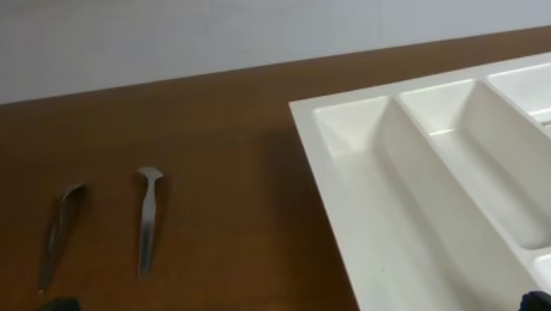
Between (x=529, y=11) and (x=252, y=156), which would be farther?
(x=529, y=11)

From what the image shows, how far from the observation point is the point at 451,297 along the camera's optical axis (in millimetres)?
281

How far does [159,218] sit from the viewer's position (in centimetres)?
38.4

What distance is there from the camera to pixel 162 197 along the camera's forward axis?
407mm

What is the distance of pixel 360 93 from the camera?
40.1cm

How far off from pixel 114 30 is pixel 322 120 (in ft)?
1.058

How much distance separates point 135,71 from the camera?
0.604m

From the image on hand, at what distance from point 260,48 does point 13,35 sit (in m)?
0.300

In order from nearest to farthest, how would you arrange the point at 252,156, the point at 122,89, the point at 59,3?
1. the point at 252,156
2. the point at 59,3
3. the point at 122,89

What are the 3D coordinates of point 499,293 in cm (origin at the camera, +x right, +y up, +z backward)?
(13.0, -8.0, -25.6)

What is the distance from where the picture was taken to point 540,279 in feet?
0.744

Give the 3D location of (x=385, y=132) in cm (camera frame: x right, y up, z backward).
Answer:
(9.8, 2.0, -40.2)

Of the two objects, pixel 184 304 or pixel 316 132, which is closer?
pixel 184 304

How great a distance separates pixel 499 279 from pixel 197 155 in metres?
0.296

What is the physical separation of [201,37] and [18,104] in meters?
0.258

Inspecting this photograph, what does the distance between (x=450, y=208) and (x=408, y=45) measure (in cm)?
35.4

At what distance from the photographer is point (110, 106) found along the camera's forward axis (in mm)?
574

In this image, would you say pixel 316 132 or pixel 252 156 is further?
pixel 252 156

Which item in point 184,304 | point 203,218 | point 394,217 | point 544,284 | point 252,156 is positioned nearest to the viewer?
point 544,284

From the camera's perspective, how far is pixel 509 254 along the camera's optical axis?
0.793ft

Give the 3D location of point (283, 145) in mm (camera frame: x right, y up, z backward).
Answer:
(8, 10, -446)

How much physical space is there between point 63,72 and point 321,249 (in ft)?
1.451

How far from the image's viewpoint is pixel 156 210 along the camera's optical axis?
1.289ft
